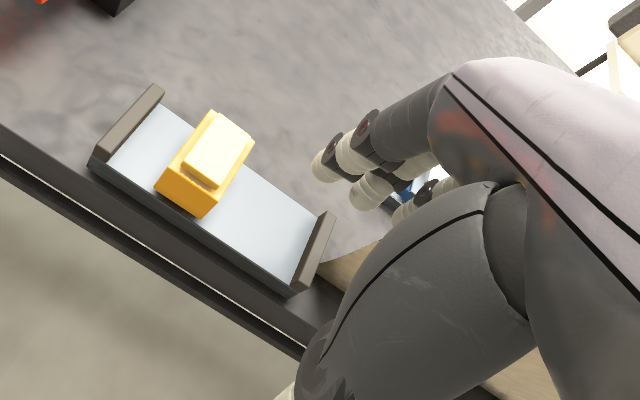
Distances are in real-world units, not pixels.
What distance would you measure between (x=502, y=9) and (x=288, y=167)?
2.642 feet

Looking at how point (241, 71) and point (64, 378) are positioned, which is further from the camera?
point (64, 378)

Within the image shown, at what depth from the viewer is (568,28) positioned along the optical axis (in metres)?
3.71

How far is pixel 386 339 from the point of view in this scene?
8.3 centimetres

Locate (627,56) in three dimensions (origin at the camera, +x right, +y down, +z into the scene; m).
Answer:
(1.636, -0.764, 2.659)

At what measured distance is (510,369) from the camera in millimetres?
495

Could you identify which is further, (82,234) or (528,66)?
(82,234)

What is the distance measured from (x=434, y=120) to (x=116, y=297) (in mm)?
1148

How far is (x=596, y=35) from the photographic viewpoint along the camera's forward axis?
403.0cm

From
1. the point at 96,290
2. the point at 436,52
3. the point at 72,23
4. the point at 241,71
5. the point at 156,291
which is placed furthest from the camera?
the point at 156,291

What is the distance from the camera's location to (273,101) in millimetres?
590

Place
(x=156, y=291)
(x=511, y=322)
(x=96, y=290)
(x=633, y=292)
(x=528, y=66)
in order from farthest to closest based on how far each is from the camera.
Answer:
(x=156, y=291), (x=96, y=290), (x=528, y=66), (x=511, y=322), (x=633, y=292)

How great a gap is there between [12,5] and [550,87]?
51.1cm

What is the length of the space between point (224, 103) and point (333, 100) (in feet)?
0.54

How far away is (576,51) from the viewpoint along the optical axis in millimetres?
3592

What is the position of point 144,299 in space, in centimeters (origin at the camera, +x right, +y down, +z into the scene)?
(-40.7, 23.1, 115.9)

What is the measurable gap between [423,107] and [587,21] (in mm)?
4686

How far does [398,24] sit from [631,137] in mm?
820

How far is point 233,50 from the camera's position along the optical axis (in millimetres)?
588

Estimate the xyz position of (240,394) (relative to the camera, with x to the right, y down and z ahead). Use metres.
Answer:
(-0.190, 0.464, 1.192)

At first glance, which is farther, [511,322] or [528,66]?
[528,66]

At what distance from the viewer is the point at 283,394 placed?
0.368 feet

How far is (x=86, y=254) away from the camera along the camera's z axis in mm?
1129
